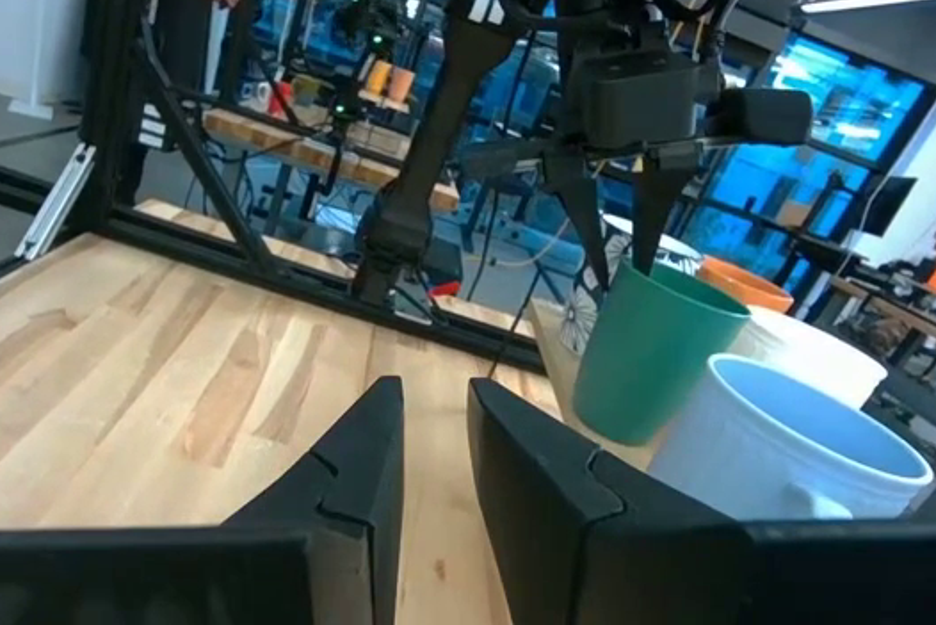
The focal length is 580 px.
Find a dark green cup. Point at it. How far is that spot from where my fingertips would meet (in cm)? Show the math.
Where the fingertips would meet: pixel (449, 399), depth: about 10.9 cm
Dark green cup: pixel (671, 321), depth: about 32.0 cm
Forward = object depth - fingertip depth = 32.0 - 10.9 = 21.1 cm
Right of the fingertips: about 14.4 cm
Down from the fingertips: about -0.7 cm
Straight-line distance = sqrt(forward^2 + right^2 + down^2) = sqrt(21.1^2 + 14.4^2 + (-0.7)^2) = 25.6 cm
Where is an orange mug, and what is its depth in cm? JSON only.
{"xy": [766, 294], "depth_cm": 44.3}
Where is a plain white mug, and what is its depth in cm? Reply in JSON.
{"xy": [778, 454], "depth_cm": 21.3}
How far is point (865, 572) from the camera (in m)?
0.035
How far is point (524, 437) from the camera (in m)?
0.080
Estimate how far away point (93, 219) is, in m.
0.697
